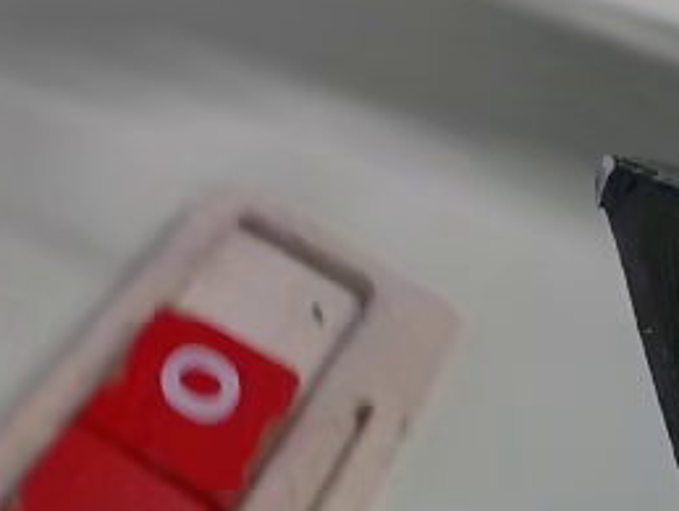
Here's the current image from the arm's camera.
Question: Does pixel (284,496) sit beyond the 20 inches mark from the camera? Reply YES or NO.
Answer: NO

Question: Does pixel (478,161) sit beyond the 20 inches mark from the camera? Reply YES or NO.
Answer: NO

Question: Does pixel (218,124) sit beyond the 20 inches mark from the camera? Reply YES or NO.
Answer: NO

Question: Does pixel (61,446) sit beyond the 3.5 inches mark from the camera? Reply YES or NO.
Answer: YES

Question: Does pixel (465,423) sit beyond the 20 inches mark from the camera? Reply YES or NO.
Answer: NO

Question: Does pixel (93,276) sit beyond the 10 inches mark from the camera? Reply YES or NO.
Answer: NO

